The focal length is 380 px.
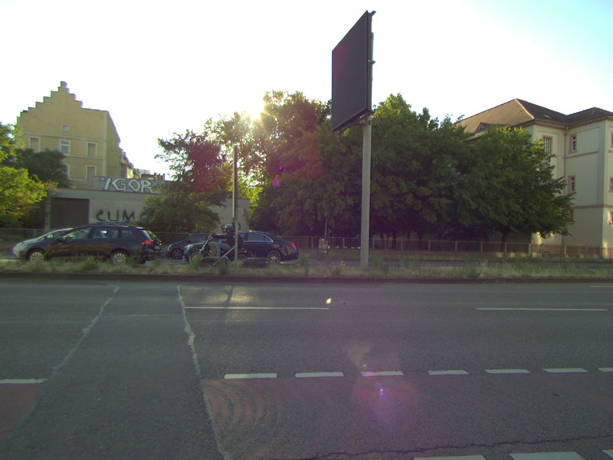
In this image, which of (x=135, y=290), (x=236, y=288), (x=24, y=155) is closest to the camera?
(x=135, y=290)

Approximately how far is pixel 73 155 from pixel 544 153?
205ft

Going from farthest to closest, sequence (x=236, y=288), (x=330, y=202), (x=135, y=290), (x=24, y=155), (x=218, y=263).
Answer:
(x=24, y=155) > (x=330, y=202) > (x=218, y=263) > (x=236, y=288) > (x=135, y=290)

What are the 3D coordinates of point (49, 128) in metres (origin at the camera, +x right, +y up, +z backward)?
(-38.83, 14.80, -57.53)

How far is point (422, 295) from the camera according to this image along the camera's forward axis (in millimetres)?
8454

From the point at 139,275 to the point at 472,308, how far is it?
7949mm

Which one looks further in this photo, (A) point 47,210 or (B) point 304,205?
(A) point 47,210

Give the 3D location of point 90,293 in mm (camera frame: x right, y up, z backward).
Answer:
(-4287, -1210, -7513)

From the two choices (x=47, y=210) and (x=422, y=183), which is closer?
(x=422, y=183)

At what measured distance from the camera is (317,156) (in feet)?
89.6

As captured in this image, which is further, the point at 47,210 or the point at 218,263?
the point at 47,210

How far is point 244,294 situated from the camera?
317 inches

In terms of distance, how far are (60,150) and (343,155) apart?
4060 centimetres

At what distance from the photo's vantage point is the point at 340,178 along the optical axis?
29414mm

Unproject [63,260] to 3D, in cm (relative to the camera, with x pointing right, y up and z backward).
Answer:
(-683, -83, -1065)

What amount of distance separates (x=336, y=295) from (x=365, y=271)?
3010mm

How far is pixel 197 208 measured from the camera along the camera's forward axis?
27.1m

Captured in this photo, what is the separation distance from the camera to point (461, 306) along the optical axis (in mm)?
7437

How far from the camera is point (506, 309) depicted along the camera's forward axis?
7.30 m

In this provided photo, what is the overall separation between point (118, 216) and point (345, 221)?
72.9 ft

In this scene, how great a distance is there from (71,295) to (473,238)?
3597cm

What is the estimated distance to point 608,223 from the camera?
3549 cm

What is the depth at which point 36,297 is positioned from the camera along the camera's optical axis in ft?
23.1
